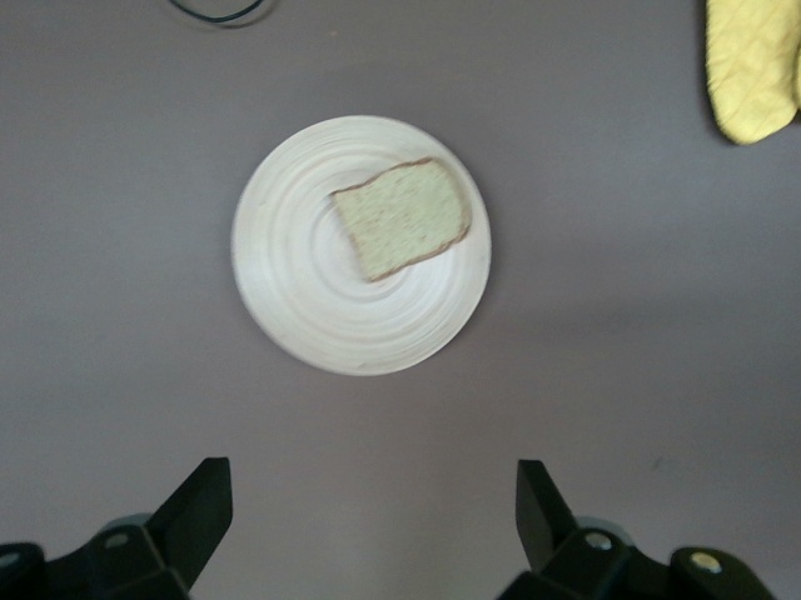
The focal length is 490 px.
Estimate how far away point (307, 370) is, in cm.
63.8
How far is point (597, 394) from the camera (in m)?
0.630
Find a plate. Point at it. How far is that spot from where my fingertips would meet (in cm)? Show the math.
Where the fingertips would meet: pixel (374, 488), depth ≈ 16.4 cm
Plate: pixel (352, 325), depth ≈ 61.1 cm
Forward = object depth − fingertip depth = 61.1 − 16.4 = 44.7 cm
Right of the fingertips ≈ -5.5 cm
Down from the fingertips ≈ -3.7 cm
Total distance = √(forward² + right² + down²) = √(44.7² + (-5.5)² + (-3.7)²) = 45.2 cm
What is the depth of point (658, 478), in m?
0.645
